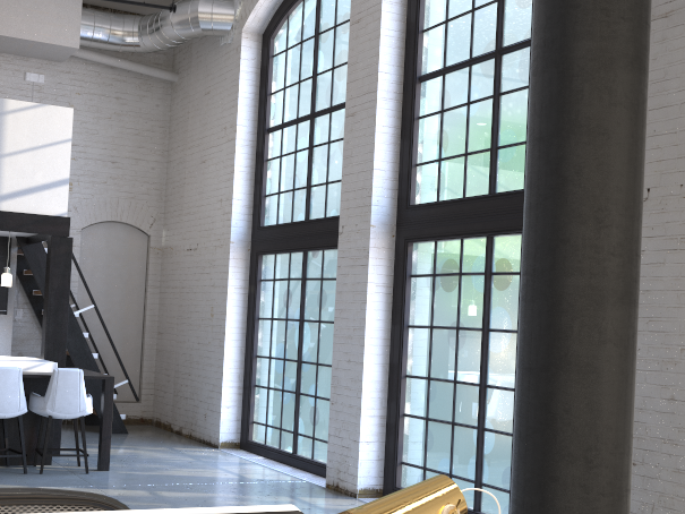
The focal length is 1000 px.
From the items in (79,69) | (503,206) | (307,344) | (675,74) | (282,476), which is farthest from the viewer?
(79,69)

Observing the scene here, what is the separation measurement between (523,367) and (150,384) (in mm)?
9222

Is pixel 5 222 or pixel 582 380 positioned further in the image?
pixel 5 222

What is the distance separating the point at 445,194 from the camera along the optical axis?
829cm

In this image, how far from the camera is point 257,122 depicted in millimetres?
11490

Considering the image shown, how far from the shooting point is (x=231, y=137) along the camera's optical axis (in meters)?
11.5

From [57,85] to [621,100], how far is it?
377 inches

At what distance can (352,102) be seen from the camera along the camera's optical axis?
909 cm

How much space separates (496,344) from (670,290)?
198cm

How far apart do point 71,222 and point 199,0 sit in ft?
10.8

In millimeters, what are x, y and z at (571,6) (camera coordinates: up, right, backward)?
(1117, 1015, -4595)

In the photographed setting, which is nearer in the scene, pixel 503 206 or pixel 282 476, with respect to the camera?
pixel 503 206

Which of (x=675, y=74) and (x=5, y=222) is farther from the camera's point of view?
(x=5, y=222)

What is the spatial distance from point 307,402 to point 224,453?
1342mm

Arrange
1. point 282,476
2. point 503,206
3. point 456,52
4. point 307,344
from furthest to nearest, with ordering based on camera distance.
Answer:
point 307,344, point 282,476, point 456,52, point 503,206

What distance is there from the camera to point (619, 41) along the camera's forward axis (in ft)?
14.9

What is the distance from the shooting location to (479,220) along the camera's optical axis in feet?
25.5

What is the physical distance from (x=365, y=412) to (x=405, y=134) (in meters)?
2.42

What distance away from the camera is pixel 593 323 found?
14.6 feet

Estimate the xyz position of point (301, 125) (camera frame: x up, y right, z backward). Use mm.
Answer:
(1393, -435, -10659)

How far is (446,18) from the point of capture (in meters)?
8.47

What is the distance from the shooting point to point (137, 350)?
43.1 ft

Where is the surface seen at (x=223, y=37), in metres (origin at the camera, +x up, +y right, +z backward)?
(2.57, -1.40, -11.82)
